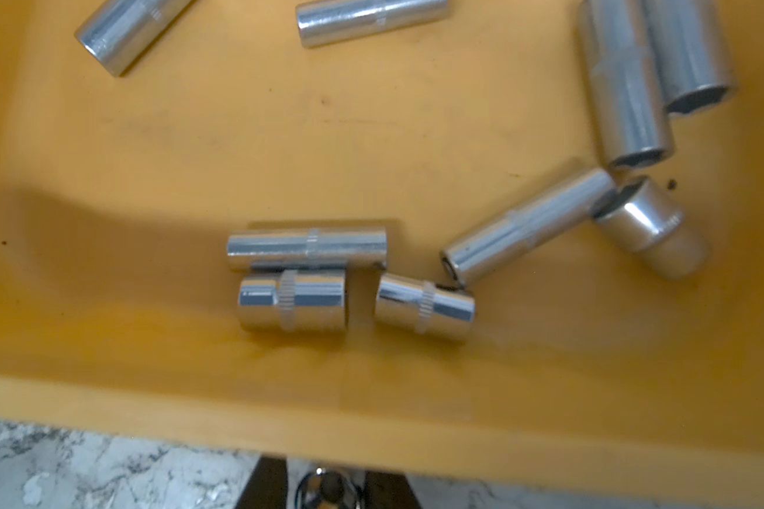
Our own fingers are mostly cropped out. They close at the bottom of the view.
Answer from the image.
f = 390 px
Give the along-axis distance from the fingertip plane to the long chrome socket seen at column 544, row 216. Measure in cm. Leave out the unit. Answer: 3.6
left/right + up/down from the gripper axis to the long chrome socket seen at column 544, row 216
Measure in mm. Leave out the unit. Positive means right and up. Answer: (+58, +49)
